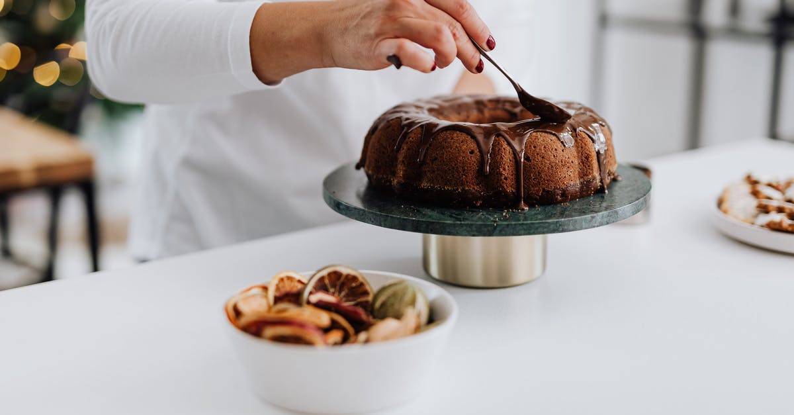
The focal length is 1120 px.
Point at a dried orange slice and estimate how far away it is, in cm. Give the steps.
Pixel: (340, 286)
Edges: (306, 282), (372, 292)
Size in pixels = sqrt((372 - 306)**2 + (292 - 282)**2) = 67 px
Actual size ~ 5.1 cm
Depth = focal length * actual size / size in pixels = 1120 * 5.1 / 67 = 85.3 cm
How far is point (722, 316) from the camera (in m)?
0.965
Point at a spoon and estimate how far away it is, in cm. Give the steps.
Pixel: (529, 99)
Edges: (469, 38), (564, 122)
Size in pixels = sqrt((564 - 469)**2 + (122 - 38)**2) = 127 px
Actual size ~ 11.5 cm
Depth = focal length * actual size / size in pixels = 1120 * 11.5 / 127 = 101.4 cm
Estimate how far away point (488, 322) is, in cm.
95.1
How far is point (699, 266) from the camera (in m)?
1.077
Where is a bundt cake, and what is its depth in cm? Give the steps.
Pixel: (487, 153)
Edges: (364, 150), (614, 157)
Size in pixels = sqrt((614 - 364)**2 + (157 - 150)**2) = 250 px
Actual size ~ 22.2 cm
Depth = focal length * actual size / size in pixels = 1120 * 22.2 / 250 = 99.5 cm
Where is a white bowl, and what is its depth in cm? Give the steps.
Pixel: (347, 363)
Edges: (250, 384), (448, 336)
Size in pixels = sqrt((448 - 250)**2 + (384 - 336)**2) = 204 px
Actual size ~ 14.5 cm
Depth = focal length * actual size / size in pixels = 1120 * 14.5 / 204 = 79.6 cm
